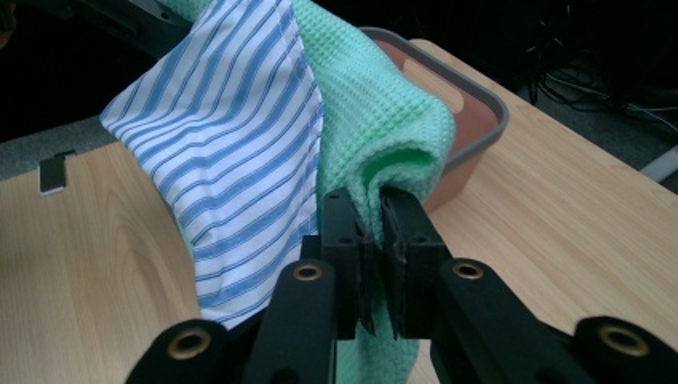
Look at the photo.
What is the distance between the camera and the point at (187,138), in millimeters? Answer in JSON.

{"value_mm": 146}

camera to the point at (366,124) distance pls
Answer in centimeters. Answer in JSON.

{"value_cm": 9.8}

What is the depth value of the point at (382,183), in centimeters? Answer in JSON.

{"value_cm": 9.7}

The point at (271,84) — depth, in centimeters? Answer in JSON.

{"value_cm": 12.9}

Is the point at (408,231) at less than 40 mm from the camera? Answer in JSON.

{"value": false}

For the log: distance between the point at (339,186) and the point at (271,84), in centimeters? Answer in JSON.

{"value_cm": 5.4}

